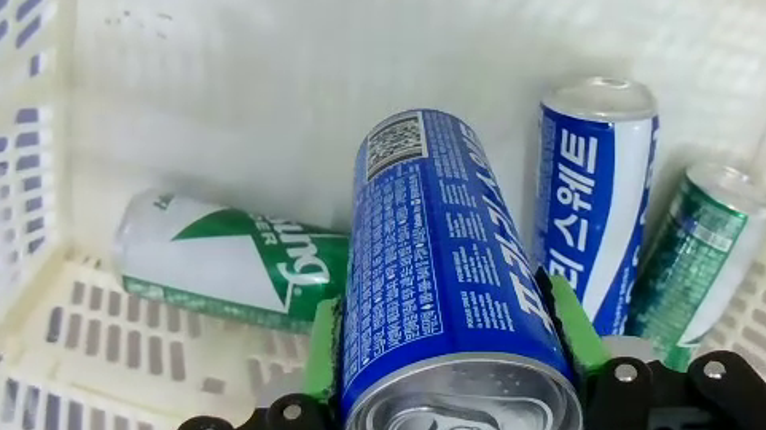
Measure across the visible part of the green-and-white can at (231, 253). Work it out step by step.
Actual span ≈ 4.9 cm
Opposite edges: (218, 313), (241, 210)
Span in pixels = √((241 − 218)² + (313 − 210)²) = 106 px
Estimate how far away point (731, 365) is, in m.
0.100
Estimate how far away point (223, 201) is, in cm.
27.9
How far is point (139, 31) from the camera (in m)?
0.241
